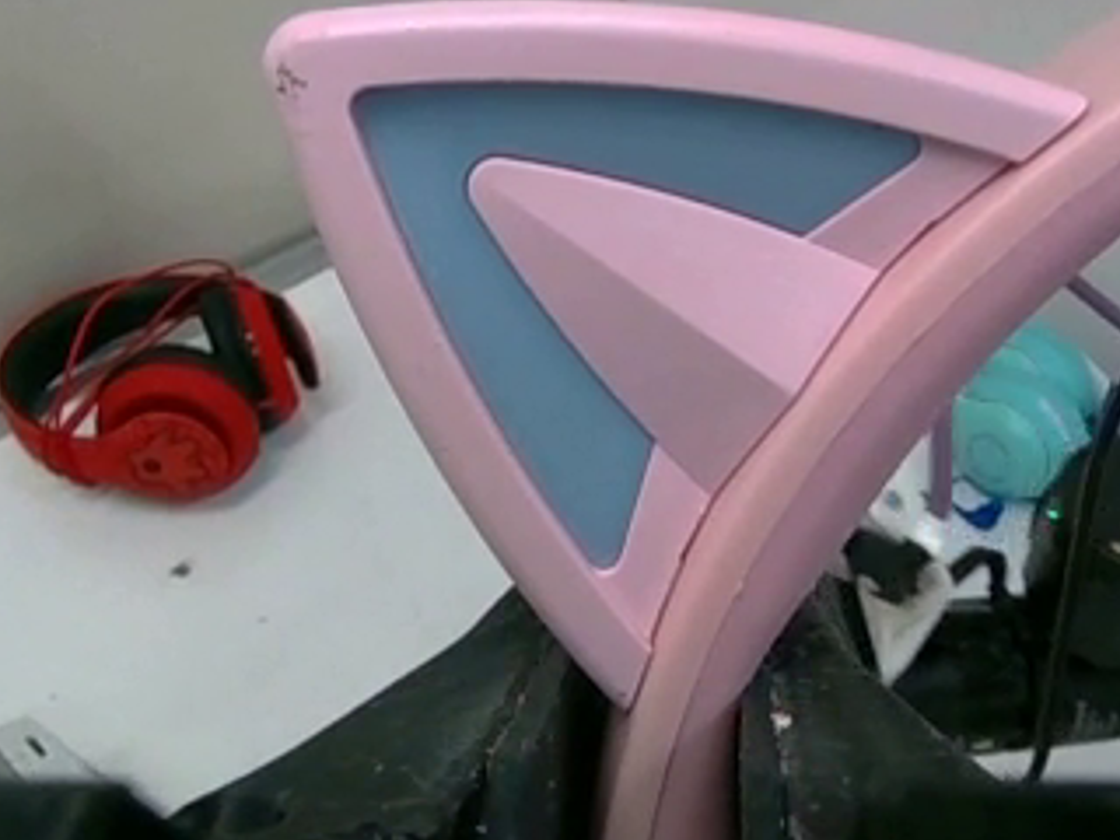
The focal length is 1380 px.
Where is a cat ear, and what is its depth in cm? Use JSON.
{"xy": [607, 222], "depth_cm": 9.2}
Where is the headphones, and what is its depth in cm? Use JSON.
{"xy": [180, 418], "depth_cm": 73.6}
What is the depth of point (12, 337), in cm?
81.7
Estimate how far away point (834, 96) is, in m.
0.09
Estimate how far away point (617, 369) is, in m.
0.10
